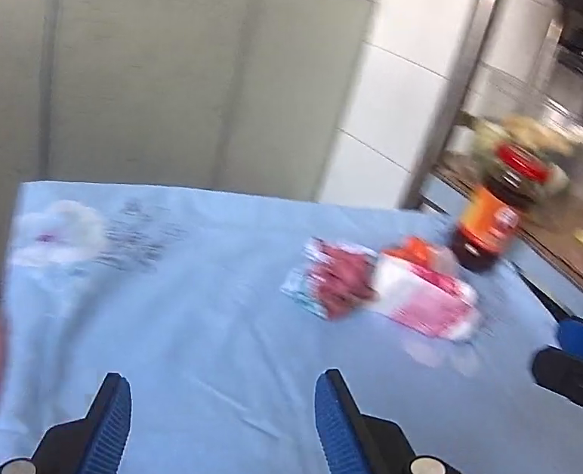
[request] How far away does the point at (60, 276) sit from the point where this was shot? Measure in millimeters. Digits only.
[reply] 290
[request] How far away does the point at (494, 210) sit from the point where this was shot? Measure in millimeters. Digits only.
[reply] 450
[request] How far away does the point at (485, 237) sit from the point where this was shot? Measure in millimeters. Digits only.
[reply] 464
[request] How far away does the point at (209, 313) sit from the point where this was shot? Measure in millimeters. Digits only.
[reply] 320
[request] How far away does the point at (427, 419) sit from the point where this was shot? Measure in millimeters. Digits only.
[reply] 297
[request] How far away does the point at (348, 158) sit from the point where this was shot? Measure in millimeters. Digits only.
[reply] 1236
